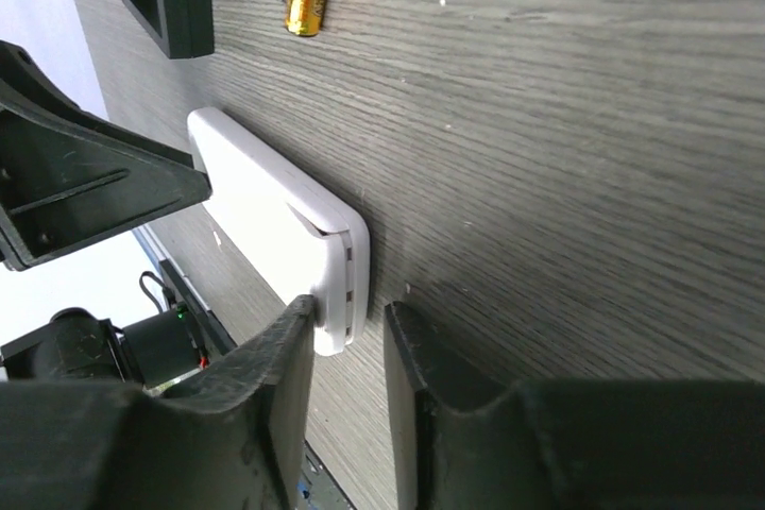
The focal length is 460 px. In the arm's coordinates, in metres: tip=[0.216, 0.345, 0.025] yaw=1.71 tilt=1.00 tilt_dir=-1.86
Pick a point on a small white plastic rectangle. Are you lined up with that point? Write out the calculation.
Small white plastic rectangle: pixel (296, 231)
Spot straight below the gripper: (348, 308)
Offset right in the picture ≈ -0.021 m
Offset up in the picture ≈ 0.020 m
Picture right, in the arm's axes = (cos(yaw), sin(yaw)) = (cos(1.71), sin(1.71)) = (-0.139, 0.990)
Picture up, in the arm's axes = (-sin(yaw), cos(yaw)) = (-0.990, -0.139)
Move = offset right · picture right + offset up · picture up = -0.021 · (-0.139, 0.990) + 0.020 · (-0.990, -0.139) = (-0.017, -0.024) m
Target = tip + move = (0.216, 0.345) + (-0.017, -0.024) = (0.199, 0.321) m
Distance to move = √((-0.017)² + (-0.024)²) = 0.029 m
Lined up (within 0.02 m)? 0.029 ≥ 0.02, so no
